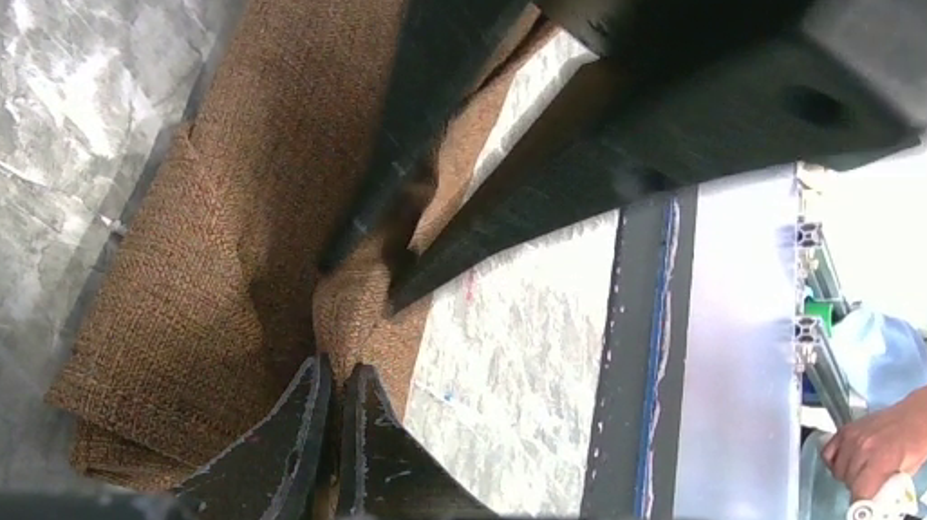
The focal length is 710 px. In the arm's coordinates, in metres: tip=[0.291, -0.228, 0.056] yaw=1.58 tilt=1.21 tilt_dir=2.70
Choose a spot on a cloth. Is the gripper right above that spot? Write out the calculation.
Cloth: pixel (214, 306)
Going straight down, the gripper lands at: (269, 380)
Offset right in the image ~ -0.016 m
Offset up in the image ~ 0.016 m
Image right, in the arm's axes = (cos(yaw), sin(yaw)) = (cos(1.58), sin(1.58)) = (-0.009, 1.000)
Image up, in the arm's axes = (-sin(yaw), cos(yaw)) = (-1.000, -0.009)
Move = offset right * image right + offset up * image up = -0.016 * (-0.009, 1.000) + 0.016 * (-1.000, -0.009) = (-0.016, -0.016) m
New position = tip + move = (0.291, -0.228) + (-0.016, -0.016) = (0.275, -0.244) m
Length of the move = sqrt((-0.016)**2 + (-0.016)**2) = 0.023 m
Lined up (within 0.02 m)? 0.023 >= 0.02, so no
